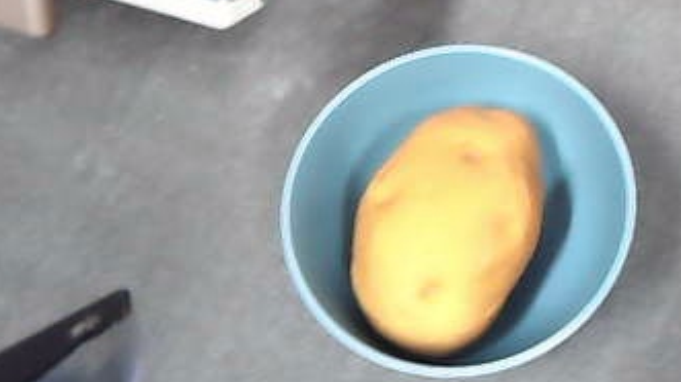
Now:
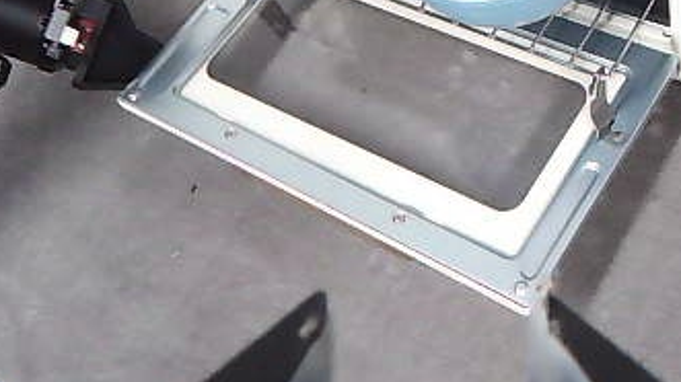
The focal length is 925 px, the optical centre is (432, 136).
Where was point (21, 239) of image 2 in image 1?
out of view
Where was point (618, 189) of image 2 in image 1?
[380, 36]
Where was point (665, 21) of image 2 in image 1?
out of view
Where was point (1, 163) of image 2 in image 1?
out of view
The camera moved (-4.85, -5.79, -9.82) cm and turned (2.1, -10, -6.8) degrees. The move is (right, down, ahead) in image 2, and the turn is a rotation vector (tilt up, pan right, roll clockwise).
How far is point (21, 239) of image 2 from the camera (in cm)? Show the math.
In image 1: out of view, so can't triangulate
Depth by eye: about 59.1 cm
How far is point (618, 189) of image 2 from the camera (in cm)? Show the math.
In image 1: (380, 36)
Lens distortion: small
With the camera's turn undone = (380, 36) rotated by (-2.1, 10, 6.8) degrees = (552, 74)
Parallax in y = 74 - 189 = -115 px
Pixels from centre = 74 - 136 = -62 px
Depth = (focal length * move down - pixels from centre * move ahead) / parallax = (925 * (-5.79) - (-62) * (-9.82)) / (-115) = (-5355.75 - 608.84) / (-115) = -5964.59 / (-115) = 51.9 cm
